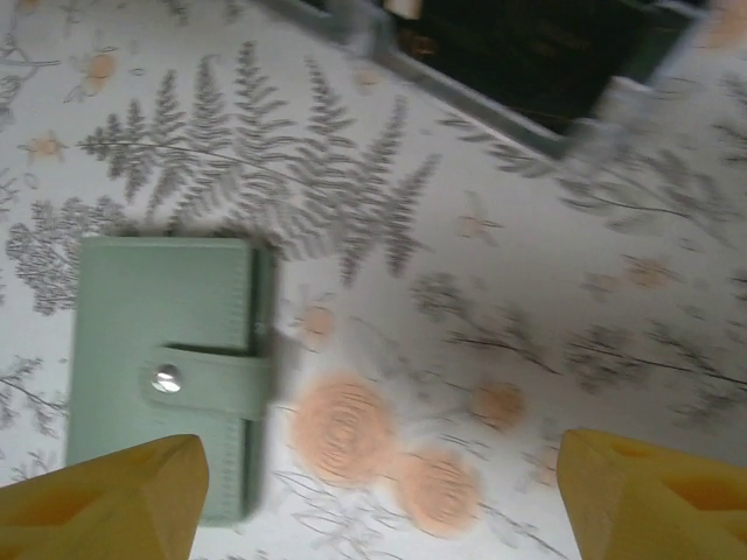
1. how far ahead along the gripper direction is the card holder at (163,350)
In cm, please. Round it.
7 cm
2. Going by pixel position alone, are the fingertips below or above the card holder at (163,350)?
below
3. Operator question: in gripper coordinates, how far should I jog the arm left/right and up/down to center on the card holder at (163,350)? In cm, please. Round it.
left 8 cm and down 2 cm
